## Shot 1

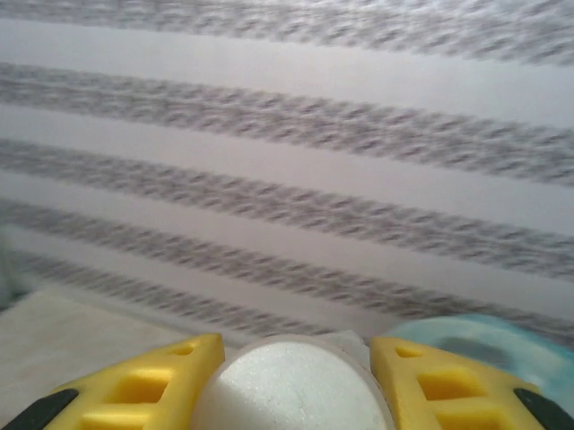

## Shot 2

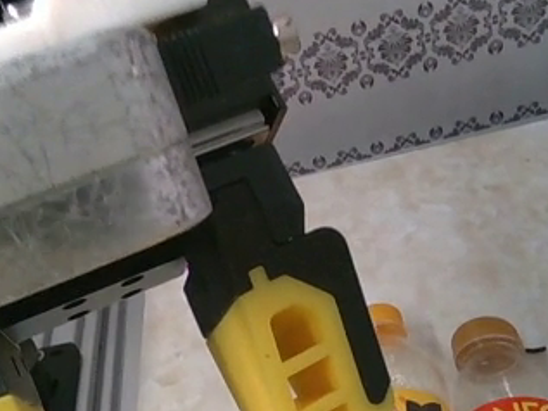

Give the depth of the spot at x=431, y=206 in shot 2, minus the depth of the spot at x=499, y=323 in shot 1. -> 16.9 centimeters.
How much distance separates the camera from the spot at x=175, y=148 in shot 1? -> 57.0 centimeters.
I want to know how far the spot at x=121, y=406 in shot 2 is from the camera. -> 48.0 centimeters.
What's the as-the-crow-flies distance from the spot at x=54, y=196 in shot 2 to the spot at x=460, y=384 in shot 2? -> 39.4 centimeters.
